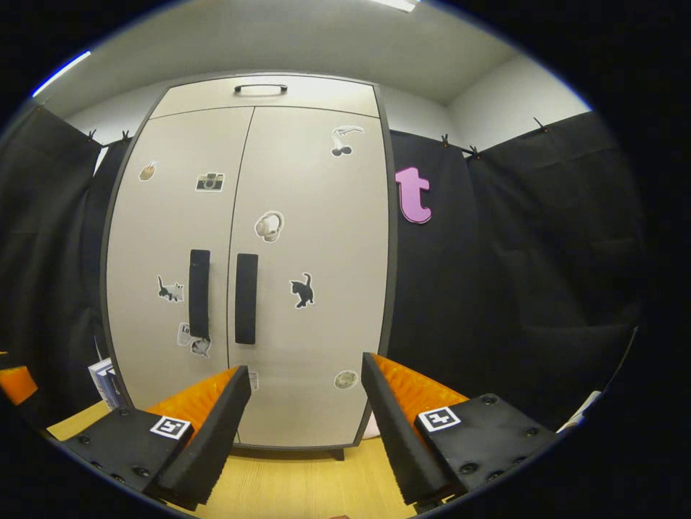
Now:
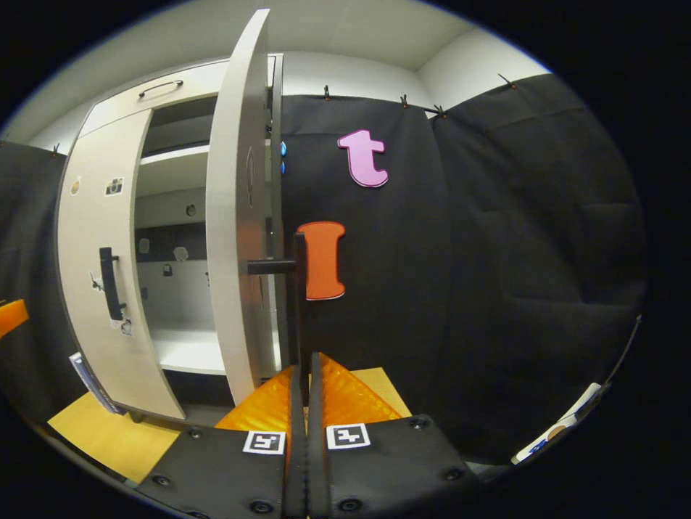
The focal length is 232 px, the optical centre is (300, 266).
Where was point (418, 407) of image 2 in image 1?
hidden
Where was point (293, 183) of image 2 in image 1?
hidden
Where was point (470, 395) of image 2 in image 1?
hidden
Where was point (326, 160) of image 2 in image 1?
hidden
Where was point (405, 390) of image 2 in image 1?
hidden
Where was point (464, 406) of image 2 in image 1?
hidden
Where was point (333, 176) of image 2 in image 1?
hidden
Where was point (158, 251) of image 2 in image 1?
hidden
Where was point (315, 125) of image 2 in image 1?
hidden
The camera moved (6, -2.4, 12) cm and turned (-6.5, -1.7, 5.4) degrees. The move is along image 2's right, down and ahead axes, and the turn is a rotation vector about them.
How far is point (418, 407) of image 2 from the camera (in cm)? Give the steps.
Match in image 1: hidden, so can't triangulate
Depth by eye ≈ 92.5 cm
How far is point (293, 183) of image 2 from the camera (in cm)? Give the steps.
Match in image 1: hidden, so can't triangulate
Depth by eye ≈ 77.0 cm
